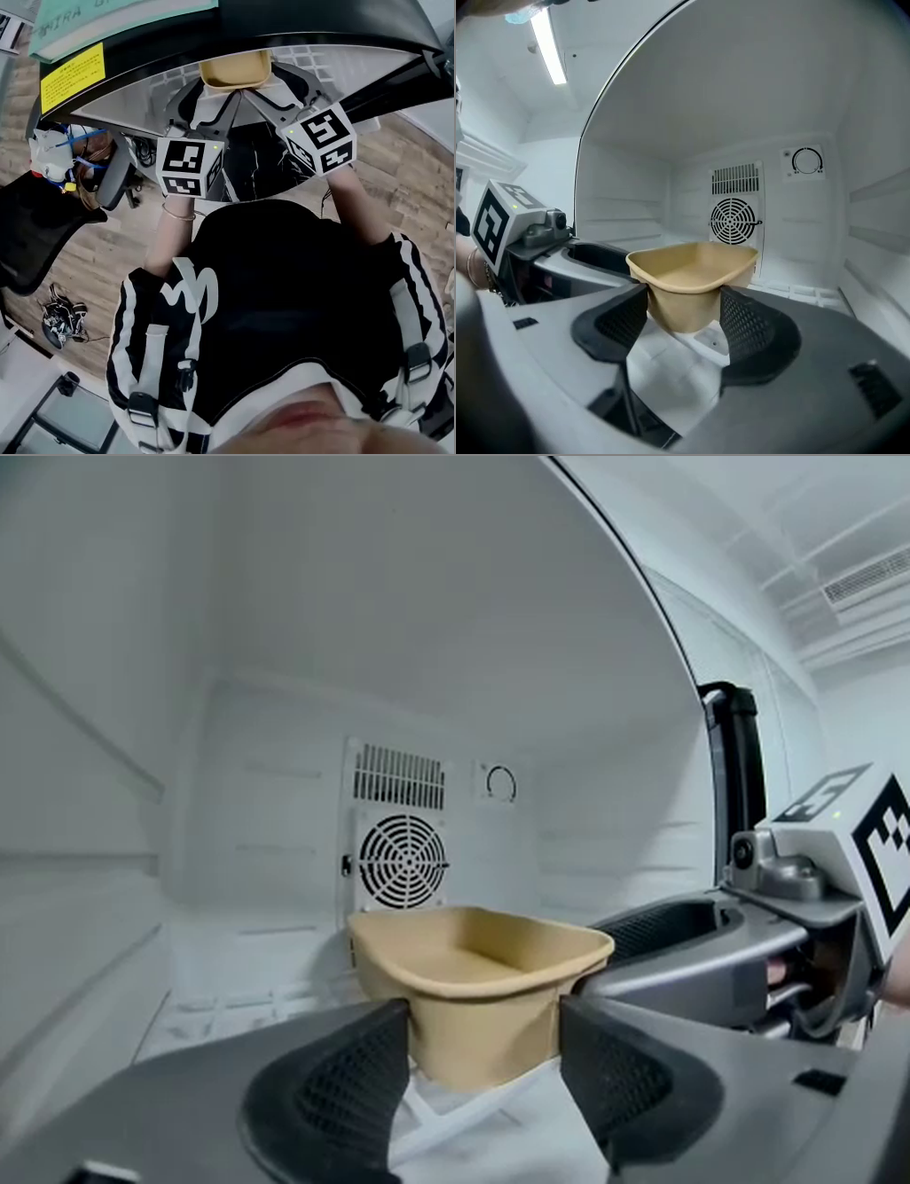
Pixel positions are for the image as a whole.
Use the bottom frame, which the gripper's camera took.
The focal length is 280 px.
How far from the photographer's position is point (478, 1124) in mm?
189

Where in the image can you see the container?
(482, 976)

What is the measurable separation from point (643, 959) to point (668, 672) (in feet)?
0.678

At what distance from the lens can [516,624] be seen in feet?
0.502

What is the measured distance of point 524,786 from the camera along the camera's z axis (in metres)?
0.353

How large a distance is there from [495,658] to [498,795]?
169 millimetres

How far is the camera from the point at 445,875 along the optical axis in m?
0.271

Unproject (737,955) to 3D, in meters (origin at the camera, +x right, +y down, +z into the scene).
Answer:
(0.097, 0.043, 0.064)

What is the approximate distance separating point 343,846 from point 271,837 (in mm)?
54

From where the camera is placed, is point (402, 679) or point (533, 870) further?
point (533, 870)

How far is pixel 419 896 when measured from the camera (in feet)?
0.808

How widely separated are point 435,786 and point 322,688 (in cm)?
12.9

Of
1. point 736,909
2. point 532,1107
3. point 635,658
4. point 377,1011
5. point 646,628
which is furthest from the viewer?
point 532,1107

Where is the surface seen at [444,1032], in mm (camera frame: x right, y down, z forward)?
(-5, 70, 79)

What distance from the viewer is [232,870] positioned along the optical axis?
171 millimetres

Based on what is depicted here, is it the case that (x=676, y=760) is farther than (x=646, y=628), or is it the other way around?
(x=676, y=760)

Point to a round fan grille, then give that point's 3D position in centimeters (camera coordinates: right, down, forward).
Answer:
(401, 858), at (-4.6, 3.2, 23.8)

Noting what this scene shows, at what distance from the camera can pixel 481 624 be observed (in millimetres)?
154

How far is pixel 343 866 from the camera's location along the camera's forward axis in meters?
0.217
